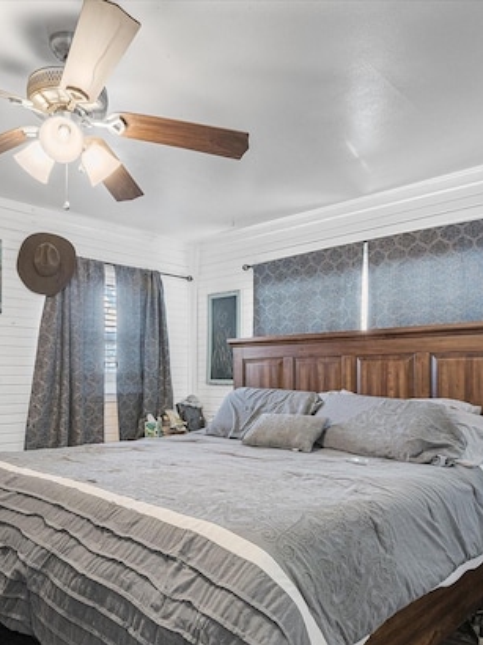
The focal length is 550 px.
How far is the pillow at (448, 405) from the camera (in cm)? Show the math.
Edge pixels: (414, 398), (482, 412)
Actual size ~ 38.8 cm
Size in pixels = sqrt((482 - 414)**2 + (412 - 398)**2) = 69 px
Depth = focal length * actual size / size in pixels = 550 * 38.8 / 69 = 309.3 cm
